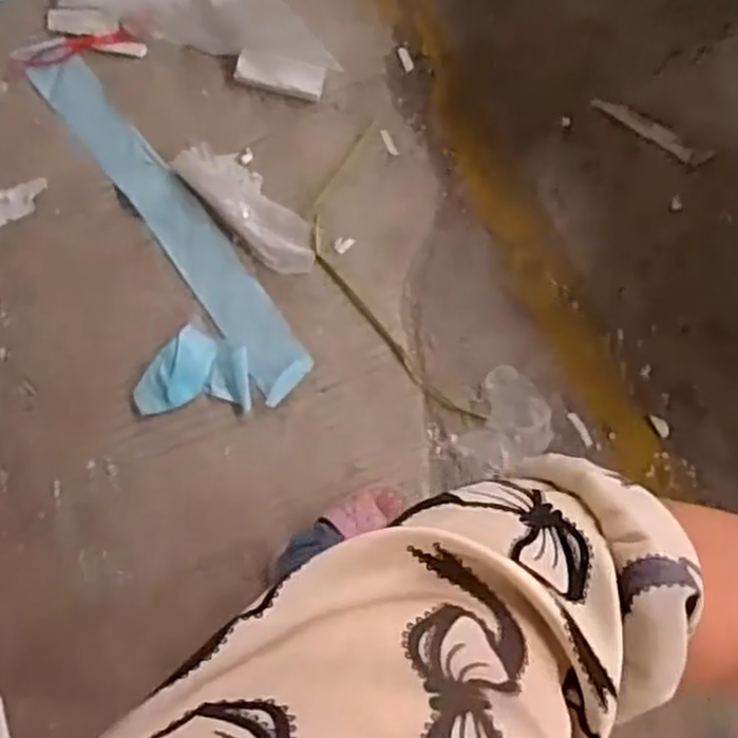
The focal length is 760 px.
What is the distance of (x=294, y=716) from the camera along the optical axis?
16.8 centimetres

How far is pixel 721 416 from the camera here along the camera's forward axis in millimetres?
1307

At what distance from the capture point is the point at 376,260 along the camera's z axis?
1349mm

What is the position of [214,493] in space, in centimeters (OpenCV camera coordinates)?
(-25.7, 20.6, 129.1)

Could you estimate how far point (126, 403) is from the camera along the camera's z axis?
1.303 m

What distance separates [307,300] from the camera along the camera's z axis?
1.324 metres

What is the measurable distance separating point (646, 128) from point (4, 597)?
1.357 metres

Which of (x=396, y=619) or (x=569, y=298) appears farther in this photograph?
(x=569, y=298)

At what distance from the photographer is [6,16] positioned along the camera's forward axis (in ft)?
4.534

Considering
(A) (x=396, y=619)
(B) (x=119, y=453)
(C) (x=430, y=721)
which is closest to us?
(C) (x=430, y=721)

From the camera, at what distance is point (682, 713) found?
4.032 feet

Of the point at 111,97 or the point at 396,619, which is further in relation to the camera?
the point at 111,97

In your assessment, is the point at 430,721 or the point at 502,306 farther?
the point at 502,306

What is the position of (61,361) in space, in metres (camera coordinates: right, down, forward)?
(-0.529, -0.014, 1.312)

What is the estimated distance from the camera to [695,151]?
133.4 centimetres

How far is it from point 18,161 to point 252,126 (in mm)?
428

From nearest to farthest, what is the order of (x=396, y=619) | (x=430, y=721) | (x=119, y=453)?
(x=430, y=721) < (x=396, y=619) < (x=119, y=453)

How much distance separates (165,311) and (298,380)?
26.6cm

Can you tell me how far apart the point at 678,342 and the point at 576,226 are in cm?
26.8

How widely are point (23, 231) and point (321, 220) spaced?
0.524 metres

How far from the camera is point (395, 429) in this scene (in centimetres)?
128.4

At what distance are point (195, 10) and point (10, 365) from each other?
2.387 feet

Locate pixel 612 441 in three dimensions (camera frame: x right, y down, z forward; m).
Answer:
(0.417, 0.122, 1.312)
